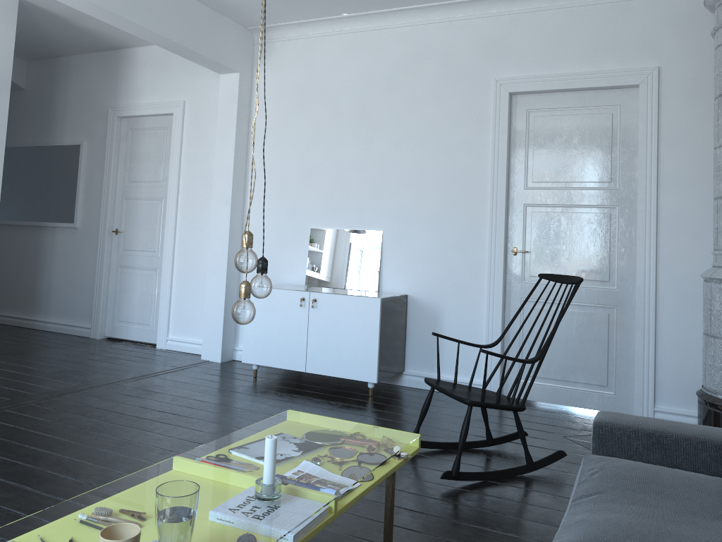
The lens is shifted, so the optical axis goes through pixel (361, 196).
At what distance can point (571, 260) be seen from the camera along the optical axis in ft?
15.1

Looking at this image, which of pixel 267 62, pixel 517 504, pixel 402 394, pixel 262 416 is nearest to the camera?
pixel 517 504

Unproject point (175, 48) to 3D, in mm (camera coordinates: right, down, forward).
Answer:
(-1544, -1234, 5161)

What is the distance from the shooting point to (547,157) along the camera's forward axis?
15.5 feet

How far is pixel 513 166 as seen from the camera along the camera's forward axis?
4834mm

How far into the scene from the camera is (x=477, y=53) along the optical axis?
4988 mm

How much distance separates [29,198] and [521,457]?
20.2 ft

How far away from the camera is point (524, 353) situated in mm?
4682

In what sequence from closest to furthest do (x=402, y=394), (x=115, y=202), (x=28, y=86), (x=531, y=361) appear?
(x=531, y=361)
(x=402, y=394)
(x=115, y=202)
(x=28, y=86)

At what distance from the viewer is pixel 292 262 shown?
5564 millimetres

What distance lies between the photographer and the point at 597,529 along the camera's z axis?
1.69 metres

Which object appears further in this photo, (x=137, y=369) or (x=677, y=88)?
(x=137, y=369)

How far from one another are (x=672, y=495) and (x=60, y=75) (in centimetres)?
720

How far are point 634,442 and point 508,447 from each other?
1340 mm

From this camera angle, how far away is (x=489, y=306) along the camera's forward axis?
4.74m

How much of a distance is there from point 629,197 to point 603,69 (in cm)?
96

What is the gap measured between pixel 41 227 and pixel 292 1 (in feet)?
13.4

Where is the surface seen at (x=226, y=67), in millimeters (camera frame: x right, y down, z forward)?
(-1216, -1171, 5619)

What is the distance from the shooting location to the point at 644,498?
193 cm

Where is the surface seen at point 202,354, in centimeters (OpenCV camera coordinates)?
(-145, 144, 566)

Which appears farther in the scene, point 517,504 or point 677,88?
point 677,88

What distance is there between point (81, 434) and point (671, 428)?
2.96 metres

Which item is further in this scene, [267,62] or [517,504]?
[267,62]
